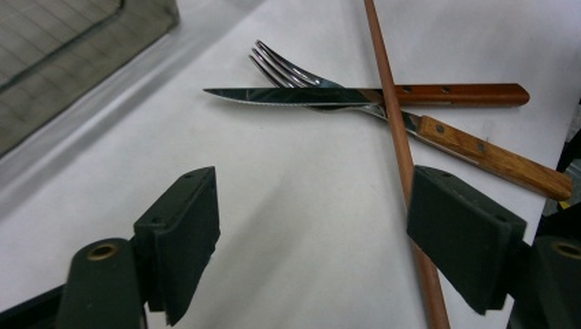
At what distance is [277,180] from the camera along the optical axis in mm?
154

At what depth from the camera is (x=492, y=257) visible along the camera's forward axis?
0.067m

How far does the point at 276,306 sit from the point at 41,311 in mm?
92

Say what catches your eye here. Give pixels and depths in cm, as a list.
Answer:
- knife (308, 96): 16.7 cm

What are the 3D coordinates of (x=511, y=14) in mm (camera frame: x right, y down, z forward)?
(182, -122, 240)

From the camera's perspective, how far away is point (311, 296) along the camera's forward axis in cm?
13.5

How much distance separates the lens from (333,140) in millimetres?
168

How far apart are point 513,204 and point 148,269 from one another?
193 mm

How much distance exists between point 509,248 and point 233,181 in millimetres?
115

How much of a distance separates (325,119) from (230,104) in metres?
0.055

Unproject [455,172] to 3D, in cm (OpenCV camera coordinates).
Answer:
(9.8, 0.5, 17.3)

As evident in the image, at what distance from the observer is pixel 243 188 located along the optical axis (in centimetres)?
14.9

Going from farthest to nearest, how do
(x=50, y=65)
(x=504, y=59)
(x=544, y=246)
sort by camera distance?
(x=504, y=59), (x=50, y=65), (x=544, y=246)

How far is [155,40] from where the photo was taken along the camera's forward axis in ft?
0.562

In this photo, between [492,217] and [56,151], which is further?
[56,151]

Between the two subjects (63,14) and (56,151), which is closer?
(56,151)

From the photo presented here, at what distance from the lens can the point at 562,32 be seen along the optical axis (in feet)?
0.792

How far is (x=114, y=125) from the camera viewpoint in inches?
5.97
